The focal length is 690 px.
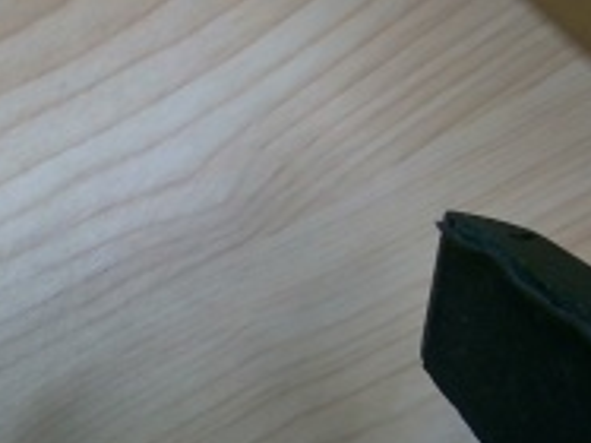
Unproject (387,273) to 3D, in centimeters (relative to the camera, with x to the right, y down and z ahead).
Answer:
(1.6, 1.0, 13.3)

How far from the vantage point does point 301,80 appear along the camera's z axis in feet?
0.49

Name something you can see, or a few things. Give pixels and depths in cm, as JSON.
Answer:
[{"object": "table", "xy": [150, 118], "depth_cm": 14.0}]

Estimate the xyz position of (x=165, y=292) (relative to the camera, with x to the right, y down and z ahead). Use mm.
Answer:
(-24, 13, 123)

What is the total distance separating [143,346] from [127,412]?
12 millimetres

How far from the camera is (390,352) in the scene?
126mm

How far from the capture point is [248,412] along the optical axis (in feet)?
0.38

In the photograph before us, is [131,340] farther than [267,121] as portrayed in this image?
No

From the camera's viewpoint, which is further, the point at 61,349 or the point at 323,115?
the point at 323,115

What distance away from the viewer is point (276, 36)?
0.510 feet

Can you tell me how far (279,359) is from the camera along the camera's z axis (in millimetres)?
122

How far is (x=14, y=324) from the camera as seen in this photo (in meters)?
0.12

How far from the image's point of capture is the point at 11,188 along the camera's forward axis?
127 millimetres

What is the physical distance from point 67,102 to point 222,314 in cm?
5.6

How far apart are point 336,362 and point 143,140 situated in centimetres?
5.7

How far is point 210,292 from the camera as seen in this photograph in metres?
0.12

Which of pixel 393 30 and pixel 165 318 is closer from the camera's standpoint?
pixel 165 318
